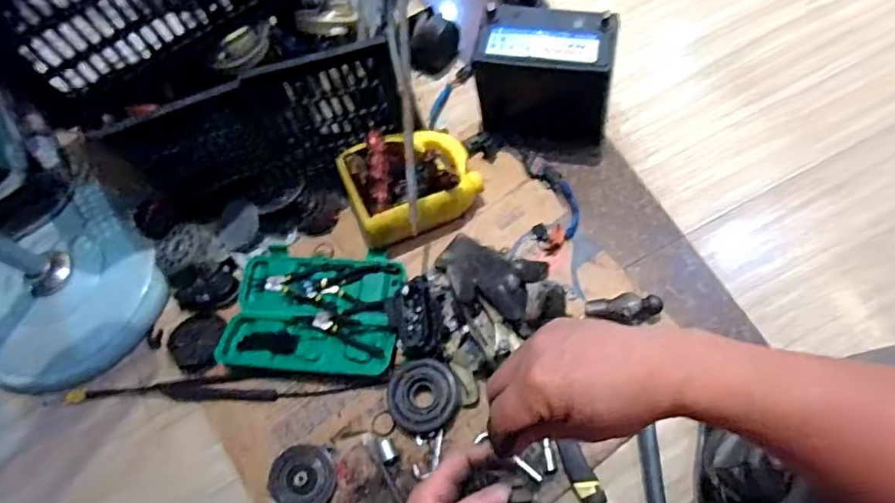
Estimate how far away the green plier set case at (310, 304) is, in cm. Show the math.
Endpoints: (215, 347), (396, 347)
Real size: about 31.1 cm
Size in pixels = 396 - 215 = 181 px
Focal length: about 560 px
Distance from the camera = focal length * real size / size in pixels = 560 * 31.1 / 181 = 96.2 cm
